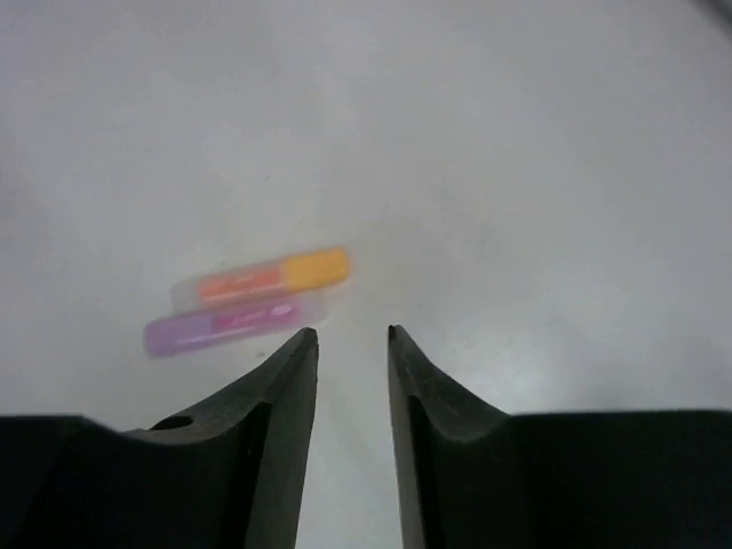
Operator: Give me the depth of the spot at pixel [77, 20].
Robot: 38 cm
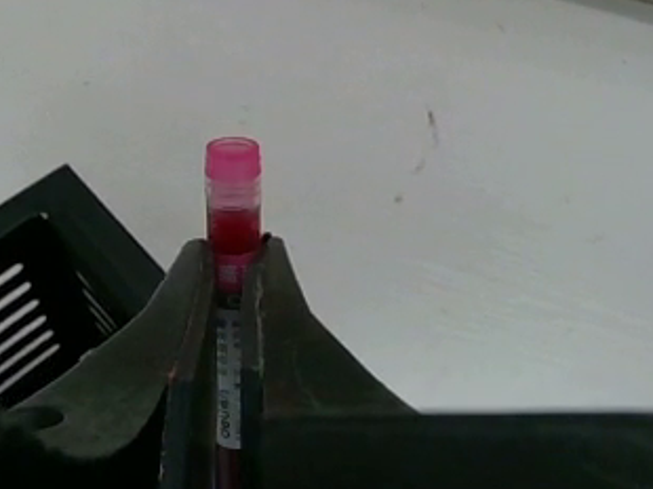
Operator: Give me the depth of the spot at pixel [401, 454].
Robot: 3 cm
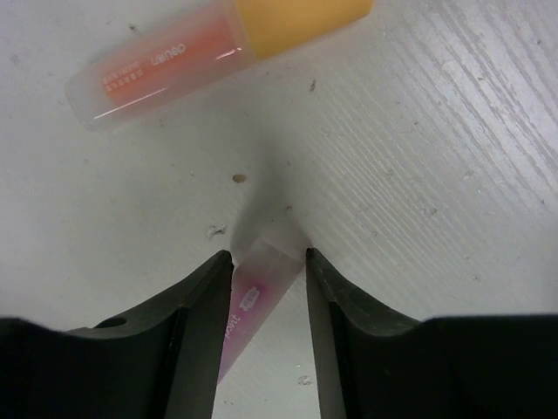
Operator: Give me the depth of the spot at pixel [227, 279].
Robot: 13 cm
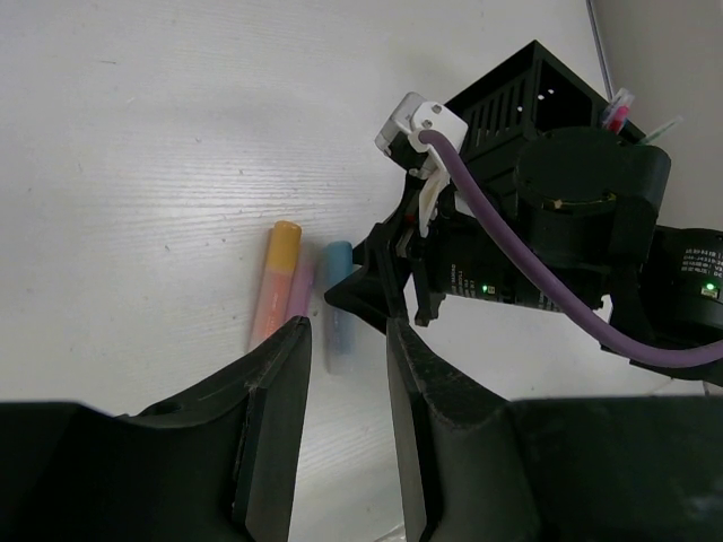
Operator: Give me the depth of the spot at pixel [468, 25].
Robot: 54 cm
